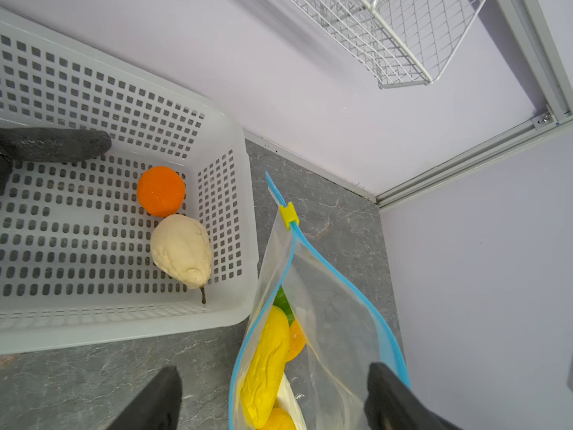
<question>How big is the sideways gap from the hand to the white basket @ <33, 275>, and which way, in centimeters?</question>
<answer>23.9 cm to the left to line up with the white basket @ <33, 275>.</answer>
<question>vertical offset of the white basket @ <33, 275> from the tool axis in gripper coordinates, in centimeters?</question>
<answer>The up/down offset of the white basket @ <33, 275> from the tool axis, in the gripper's frame, is 7.1 cm down.</answer>
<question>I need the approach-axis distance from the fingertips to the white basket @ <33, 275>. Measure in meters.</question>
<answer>The white basket @ <33, 275> is 0.165 m ahead.</answer>
